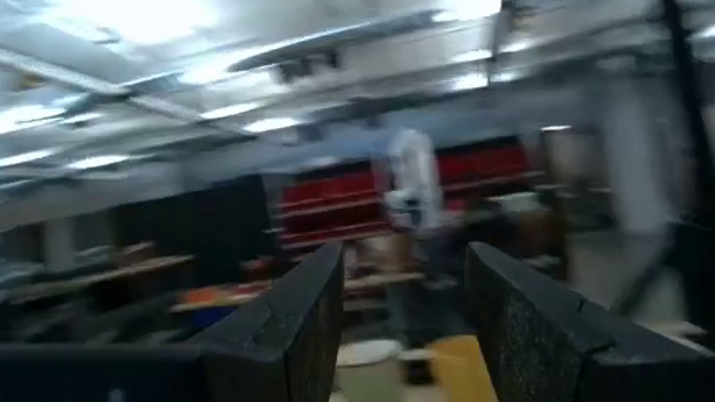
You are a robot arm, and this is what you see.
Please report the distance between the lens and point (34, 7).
10.4 ft
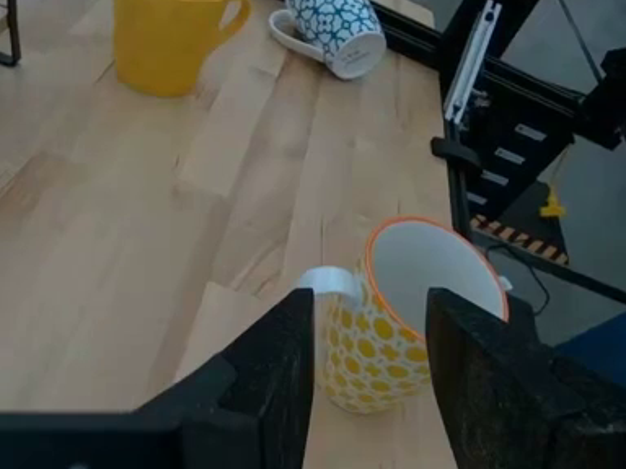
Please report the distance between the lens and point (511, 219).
7.1 ft
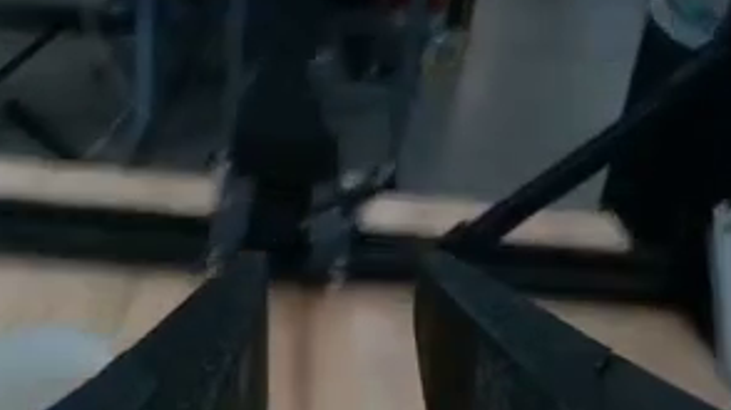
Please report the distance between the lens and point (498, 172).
9.8 ft
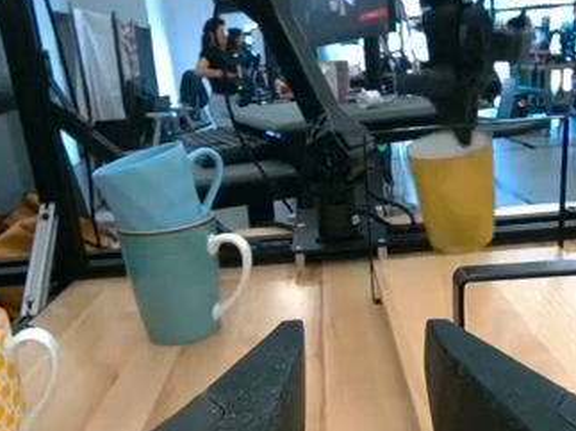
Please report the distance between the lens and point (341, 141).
2.4 ft
